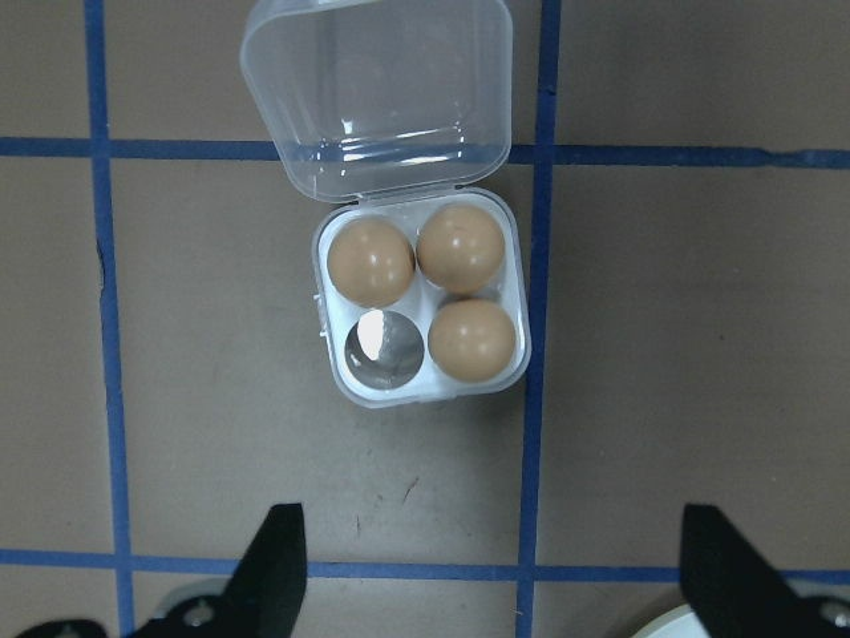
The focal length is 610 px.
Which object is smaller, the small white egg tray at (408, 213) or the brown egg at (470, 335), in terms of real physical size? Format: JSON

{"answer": "brown egg"}

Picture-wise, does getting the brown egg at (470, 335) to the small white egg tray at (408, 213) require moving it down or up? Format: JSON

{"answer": "up"}

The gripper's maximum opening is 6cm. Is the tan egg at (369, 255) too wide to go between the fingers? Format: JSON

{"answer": false}

